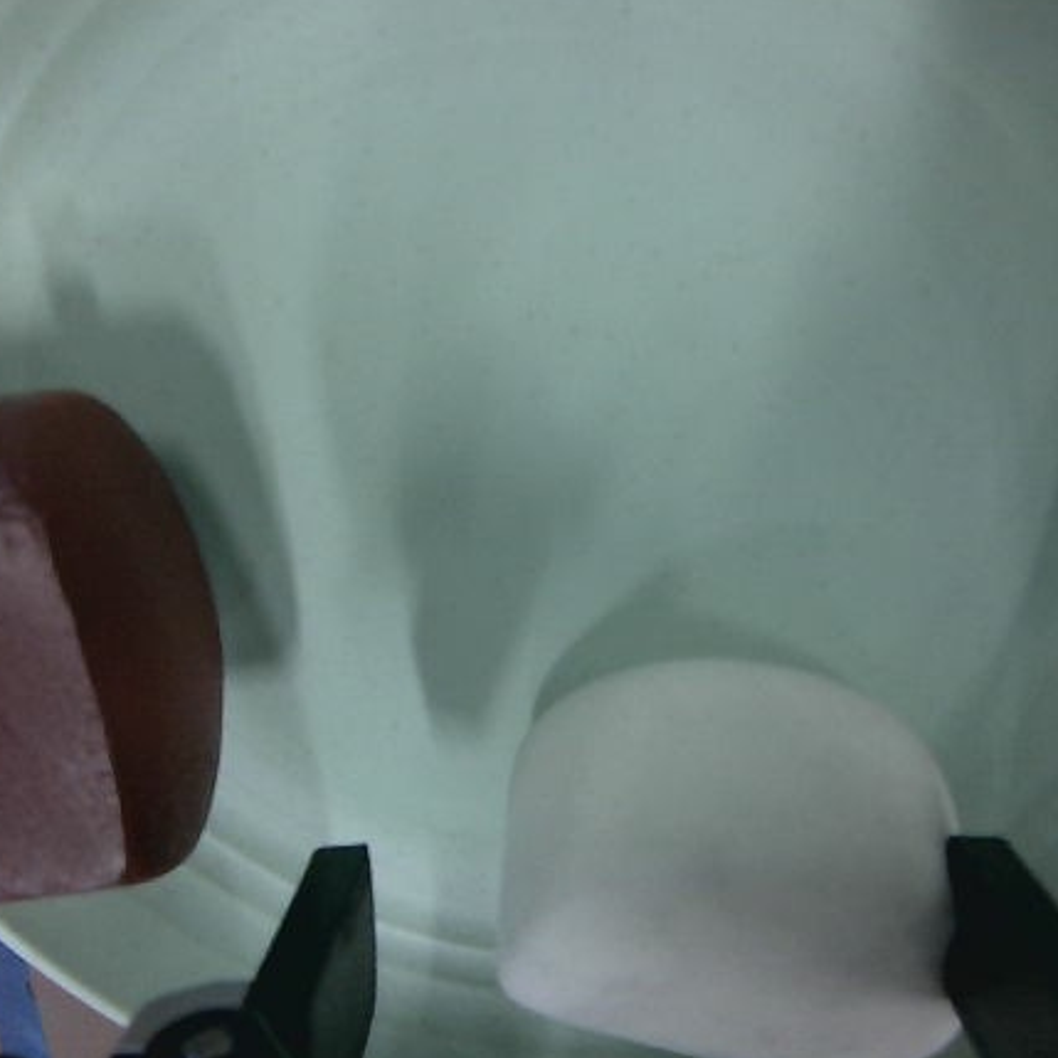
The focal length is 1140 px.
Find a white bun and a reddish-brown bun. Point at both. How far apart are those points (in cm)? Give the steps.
White bun: at (716, 859), depth ≈ 13.6 cm
Reddish-brown bun: at (1, 639), depth ≈ 12.3 cm
Offset across the image ≈ 8.3 cm
Depth offset = 13.6 - 12.3 = 1.3 cm
Straight-line distance = √(offset across the image² + depth offset²) = √(8.3² + 1.3²) = 8.4 cm
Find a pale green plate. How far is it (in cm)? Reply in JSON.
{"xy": [630, 257], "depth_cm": 13.6}
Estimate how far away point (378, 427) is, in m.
0.150
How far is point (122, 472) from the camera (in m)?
0.136
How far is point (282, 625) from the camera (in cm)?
16.5
